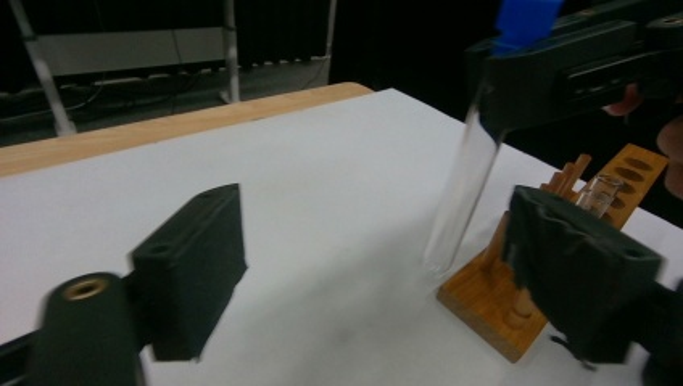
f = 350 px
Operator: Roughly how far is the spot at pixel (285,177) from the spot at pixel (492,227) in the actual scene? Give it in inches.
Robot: The spot at pixel (492,227) lies at a distance from the spot at pixel (285,177) of about 8.5 in.
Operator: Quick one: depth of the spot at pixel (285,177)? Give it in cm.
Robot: Along the camera's viewing axis, the spot at pixel (285,177) is 37.1 cm out.
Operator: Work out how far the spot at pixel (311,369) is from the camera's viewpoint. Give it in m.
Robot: In this image, the depth of the spot at pixel (311,369) is roughly 0.215 m.
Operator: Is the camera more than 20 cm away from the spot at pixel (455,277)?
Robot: Yes.
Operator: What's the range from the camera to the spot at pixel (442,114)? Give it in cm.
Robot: The spot at pixel (442,114) appears at a camera distance of 55.8 cm.
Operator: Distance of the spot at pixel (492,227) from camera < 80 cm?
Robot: Yes.
